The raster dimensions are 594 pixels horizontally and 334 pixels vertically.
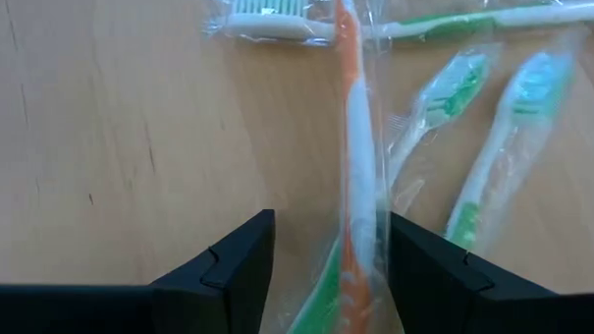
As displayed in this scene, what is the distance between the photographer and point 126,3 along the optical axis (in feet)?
0.419

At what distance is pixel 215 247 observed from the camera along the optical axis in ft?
0.247

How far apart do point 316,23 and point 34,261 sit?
130 mm

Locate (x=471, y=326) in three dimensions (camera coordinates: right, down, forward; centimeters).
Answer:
(3.2, 3.0, 5.8)

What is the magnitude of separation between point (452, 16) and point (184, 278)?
0.440 feet

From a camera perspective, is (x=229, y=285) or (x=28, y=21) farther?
(x=28, y=21)

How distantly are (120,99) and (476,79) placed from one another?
13.5cm

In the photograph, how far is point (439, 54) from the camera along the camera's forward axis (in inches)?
5.02

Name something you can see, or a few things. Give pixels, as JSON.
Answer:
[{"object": "orange toothbrush", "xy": [357, 166]}]

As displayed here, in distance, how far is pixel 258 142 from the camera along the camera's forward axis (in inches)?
4.60

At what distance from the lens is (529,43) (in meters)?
0.132

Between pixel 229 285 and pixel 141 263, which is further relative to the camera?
pixel 141 263

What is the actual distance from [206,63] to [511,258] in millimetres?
133

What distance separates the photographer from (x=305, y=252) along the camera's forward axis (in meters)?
0.108

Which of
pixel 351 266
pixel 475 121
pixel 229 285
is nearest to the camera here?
pixel 229 285

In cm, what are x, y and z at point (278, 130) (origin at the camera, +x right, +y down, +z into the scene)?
(-0.7, -1.4, 11.8)

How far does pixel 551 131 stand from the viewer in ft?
0.404

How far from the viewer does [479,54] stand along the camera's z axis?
5.00 inches
